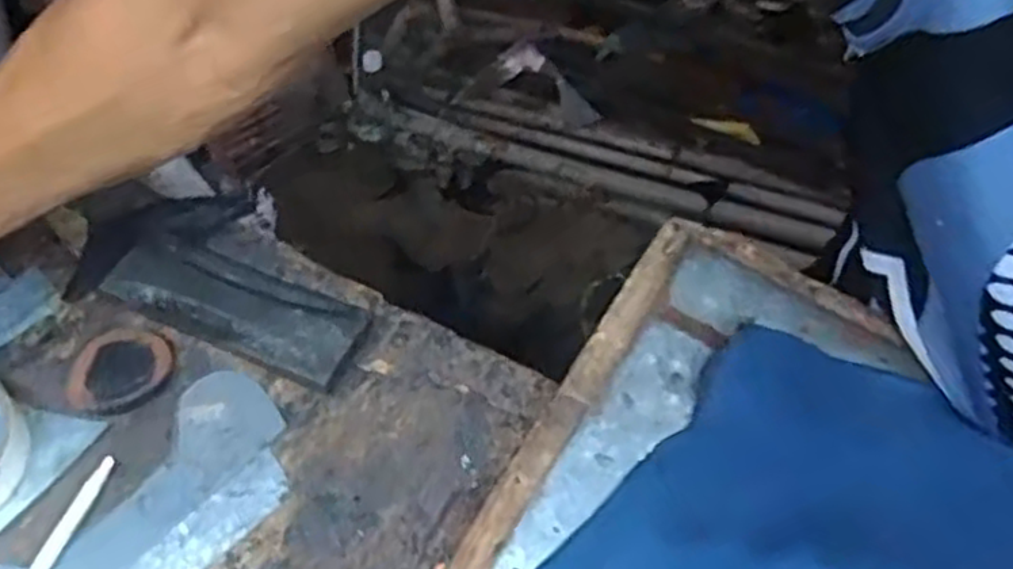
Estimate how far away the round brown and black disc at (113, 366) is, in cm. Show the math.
Opposite edges: (67, 371), (174, 371)
Real size ≈ 5.8 cm
Apparent size = 174 - 67 = 107 px
Focal length ≈ 900 px
Depth = focal length × real size / apparent size = 900 × 5.8 / 107 = 48.8 cm
